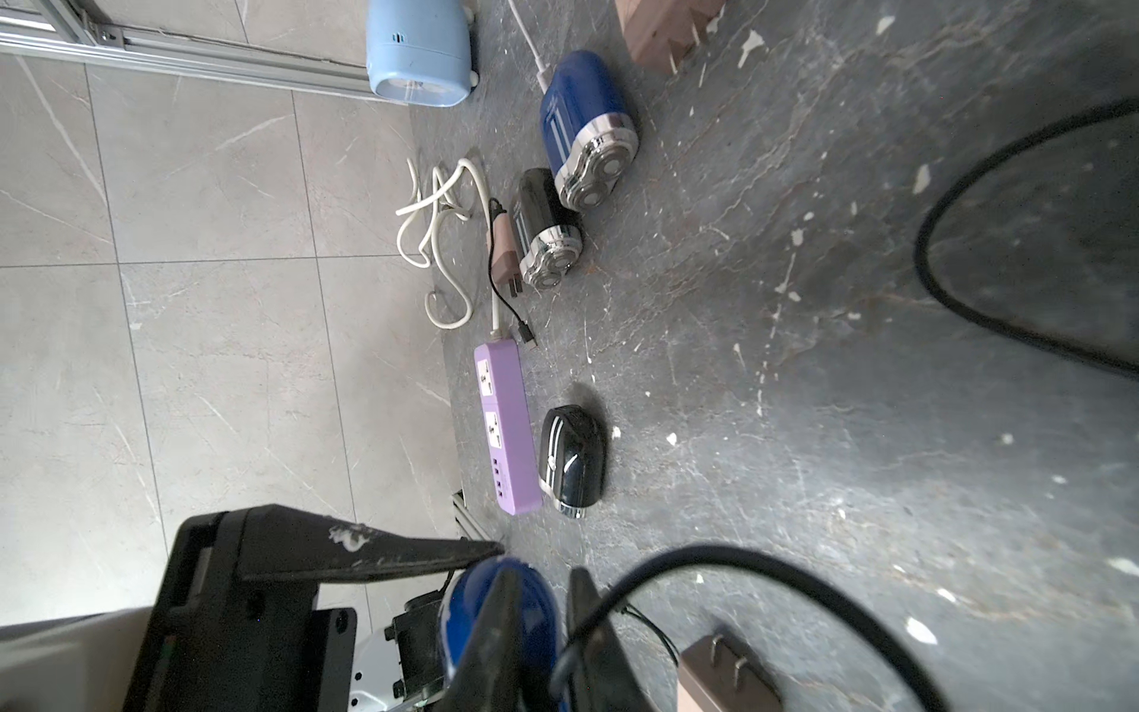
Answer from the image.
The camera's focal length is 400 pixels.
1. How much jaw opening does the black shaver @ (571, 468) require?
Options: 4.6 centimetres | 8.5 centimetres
4.6 centimetres
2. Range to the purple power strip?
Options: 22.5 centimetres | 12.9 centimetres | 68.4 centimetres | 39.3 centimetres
39.3 centimetres
